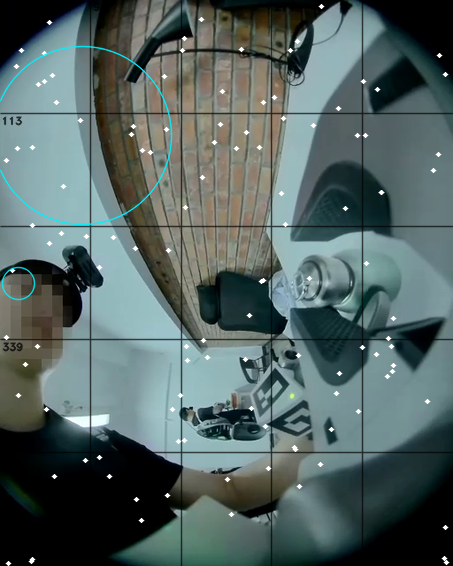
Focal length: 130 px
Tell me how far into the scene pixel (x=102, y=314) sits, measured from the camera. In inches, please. Approximately 44.0 in
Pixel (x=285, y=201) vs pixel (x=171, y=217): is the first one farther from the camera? Nope
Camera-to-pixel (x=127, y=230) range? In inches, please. Approximately 21.5 in
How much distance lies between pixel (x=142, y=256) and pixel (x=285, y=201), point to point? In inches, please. Approximately 31.6 in
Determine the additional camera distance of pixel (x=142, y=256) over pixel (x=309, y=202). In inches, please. Approximately 26.3 in
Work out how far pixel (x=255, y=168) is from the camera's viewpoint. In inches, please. Approximately 16.5 in
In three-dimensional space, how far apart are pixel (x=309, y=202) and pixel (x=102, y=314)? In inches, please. Approximately 70.2 in
